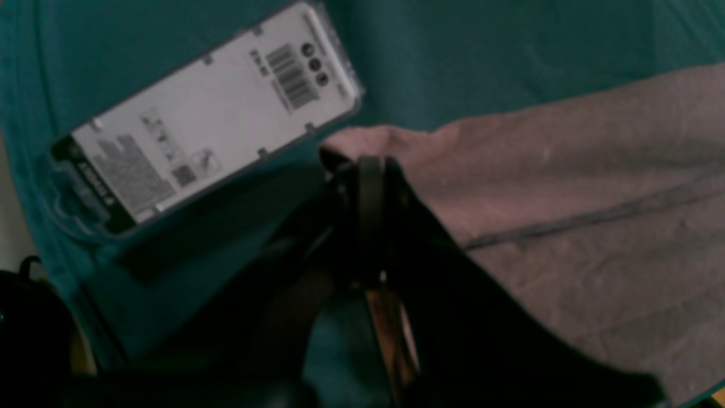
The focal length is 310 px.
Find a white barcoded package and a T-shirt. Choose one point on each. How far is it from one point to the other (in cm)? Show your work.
White barcoded package: at (209, 113), depth: about 12.2 cm
T-shirt: at (594, 170), depth: about 14.6 cm
Offset across the image: about 17.3 cm
Depth offset = 14.6 - 12.2 = 2.4 cm
Straight-line distance = sqrt(offset across the image^2 + depth offset^2) = sqrt(17.3^2 + 2.4^2) = 17.5 cm
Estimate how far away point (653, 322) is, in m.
0.160
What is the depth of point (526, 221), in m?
0.148
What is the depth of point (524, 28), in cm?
13.7
